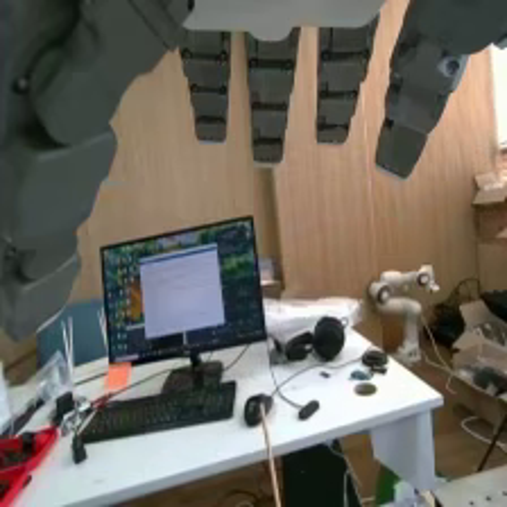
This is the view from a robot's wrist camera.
**Need depth of the monitor from the camera.**
106.0 cm.

**The monitor length?**
53.7 cm.

